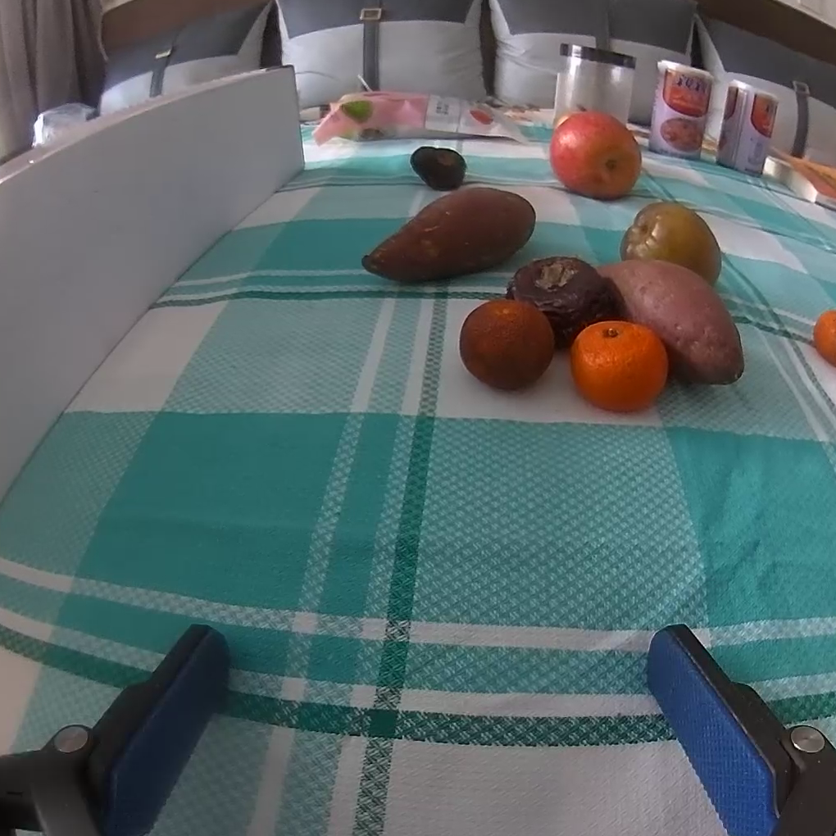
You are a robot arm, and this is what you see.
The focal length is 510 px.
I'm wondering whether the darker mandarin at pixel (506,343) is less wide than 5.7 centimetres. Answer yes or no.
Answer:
yes
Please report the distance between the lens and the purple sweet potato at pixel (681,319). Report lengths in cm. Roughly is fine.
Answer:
15 centimetres
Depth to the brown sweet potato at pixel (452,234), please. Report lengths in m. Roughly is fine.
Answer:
0.20 metres
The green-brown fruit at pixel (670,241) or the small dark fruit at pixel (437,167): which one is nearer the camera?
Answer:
the green-brown fruit
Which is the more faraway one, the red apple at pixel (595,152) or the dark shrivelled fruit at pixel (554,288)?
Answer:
the red apple
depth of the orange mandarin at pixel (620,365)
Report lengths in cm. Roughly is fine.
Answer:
15 centimetres
